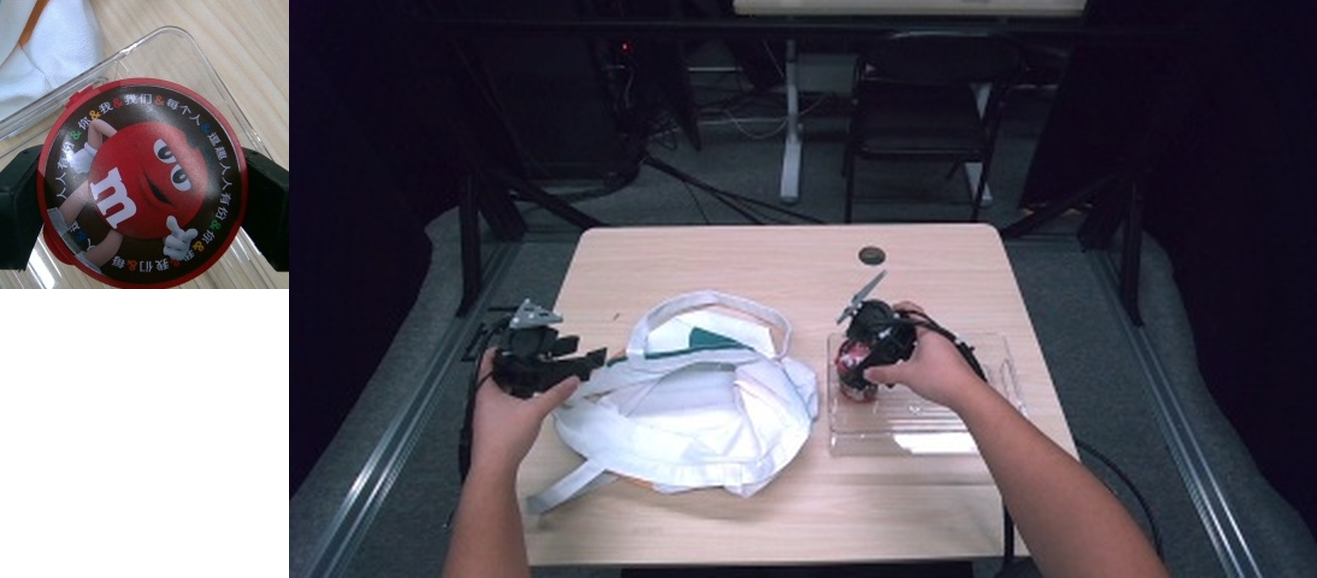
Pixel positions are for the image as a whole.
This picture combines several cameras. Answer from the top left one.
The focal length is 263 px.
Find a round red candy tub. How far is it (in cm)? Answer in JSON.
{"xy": [143, 181], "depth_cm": 7.4}
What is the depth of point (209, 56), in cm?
18.9
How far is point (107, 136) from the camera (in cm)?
7.4
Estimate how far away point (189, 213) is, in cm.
7.5
